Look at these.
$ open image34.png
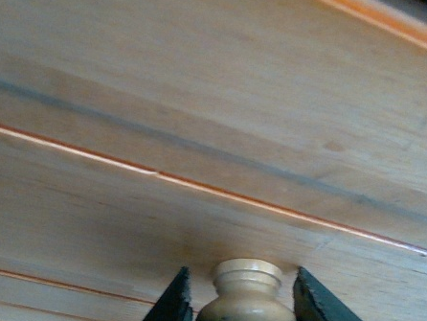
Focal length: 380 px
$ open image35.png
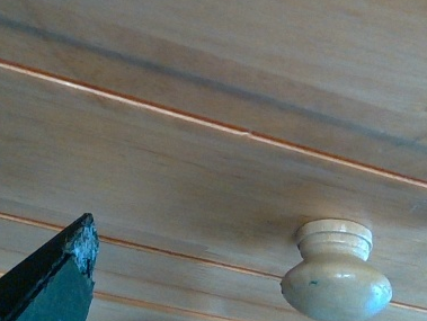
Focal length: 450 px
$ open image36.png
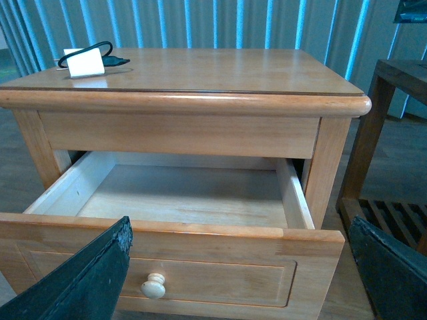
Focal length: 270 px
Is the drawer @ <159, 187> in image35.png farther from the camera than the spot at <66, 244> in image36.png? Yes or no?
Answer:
no
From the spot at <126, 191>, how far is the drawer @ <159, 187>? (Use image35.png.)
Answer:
9mm
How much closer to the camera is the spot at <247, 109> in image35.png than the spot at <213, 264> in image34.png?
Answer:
23mm
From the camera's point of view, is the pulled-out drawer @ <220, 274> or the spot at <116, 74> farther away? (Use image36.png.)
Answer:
the spot at <116, 74>
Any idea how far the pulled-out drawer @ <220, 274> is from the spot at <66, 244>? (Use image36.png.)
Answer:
164mm
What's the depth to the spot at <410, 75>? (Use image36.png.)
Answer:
518mm
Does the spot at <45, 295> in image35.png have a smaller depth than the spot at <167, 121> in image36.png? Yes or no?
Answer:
yes
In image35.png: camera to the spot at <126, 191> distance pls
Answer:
108mm
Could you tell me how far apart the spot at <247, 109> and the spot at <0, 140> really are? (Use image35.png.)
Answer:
53mm
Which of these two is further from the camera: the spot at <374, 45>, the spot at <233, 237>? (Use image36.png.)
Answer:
the spot at <374, 45>
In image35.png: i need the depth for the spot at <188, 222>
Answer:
118mm
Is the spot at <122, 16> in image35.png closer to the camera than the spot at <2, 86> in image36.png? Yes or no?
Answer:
yes
